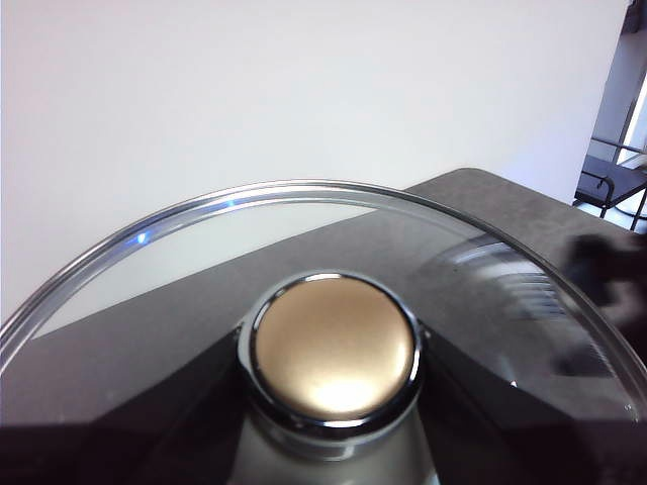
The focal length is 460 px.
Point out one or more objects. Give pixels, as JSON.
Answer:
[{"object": "glass lid", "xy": [486, 273]}]

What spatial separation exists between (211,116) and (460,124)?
0.654 meters

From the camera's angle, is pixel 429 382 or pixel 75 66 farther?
pixel 75 66

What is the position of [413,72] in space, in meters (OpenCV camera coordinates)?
(0.177, -0.365, 0.981)

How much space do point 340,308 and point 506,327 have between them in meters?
0.115

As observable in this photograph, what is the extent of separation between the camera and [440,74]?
102.7 cm

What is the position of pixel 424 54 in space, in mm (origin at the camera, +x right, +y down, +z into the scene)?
(196, -399, 971)

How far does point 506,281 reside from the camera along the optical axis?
0.187 m

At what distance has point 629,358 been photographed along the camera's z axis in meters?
0.150

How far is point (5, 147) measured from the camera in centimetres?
61.2

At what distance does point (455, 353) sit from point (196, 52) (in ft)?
2.336

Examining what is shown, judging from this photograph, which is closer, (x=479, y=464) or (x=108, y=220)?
(x=479, y=464)

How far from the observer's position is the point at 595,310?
6.43 inches

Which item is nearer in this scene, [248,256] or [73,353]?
[73,353]

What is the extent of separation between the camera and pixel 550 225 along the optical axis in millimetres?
970

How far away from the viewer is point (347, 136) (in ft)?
3.135

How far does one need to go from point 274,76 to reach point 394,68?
0.282m

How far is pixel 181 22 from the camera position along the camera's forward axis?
66.9cm
